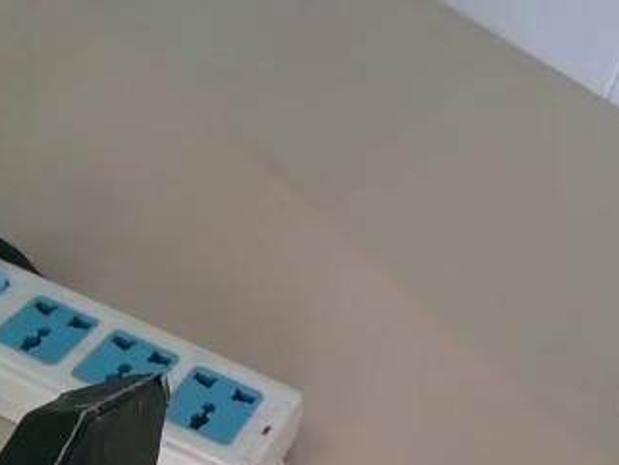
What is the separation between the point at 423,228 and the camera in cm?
51.4

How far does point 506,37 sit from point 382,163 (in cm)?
32.1

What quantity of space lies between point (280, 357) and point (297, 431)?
49 millimetres

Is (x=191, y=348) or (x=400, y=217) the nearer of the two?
(x=191, y=348)

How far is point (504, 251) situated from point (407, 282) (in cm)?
8.8

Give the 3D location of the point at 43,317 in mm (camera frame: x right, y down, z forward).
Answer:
(-116, 37, 336)

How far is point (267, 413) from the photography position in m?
0.312

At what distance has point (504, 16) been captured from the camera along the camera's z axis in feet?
2.655

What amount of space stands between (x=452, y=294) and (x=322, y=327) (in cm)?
9.2

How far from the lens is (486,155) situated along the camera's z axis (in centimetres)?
64.2

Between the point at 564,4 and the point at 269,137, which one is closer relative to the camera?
the point at 269,137

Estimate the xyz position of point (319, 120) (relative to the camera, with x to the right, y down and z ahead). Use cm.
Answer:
(0.8, -8.7, 61.7)

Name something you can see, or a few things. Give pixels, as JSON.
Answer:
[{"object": "strip", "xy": [101, 367]}]

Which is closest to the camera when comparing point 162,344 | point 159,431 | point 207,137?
point 159,431

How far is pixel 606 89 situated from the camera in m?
0.741

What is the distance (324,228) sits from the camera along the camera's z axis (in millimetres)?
492

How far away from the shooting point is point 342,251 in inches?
18.72

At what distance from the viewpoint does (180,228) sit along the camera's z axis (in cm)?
46.4
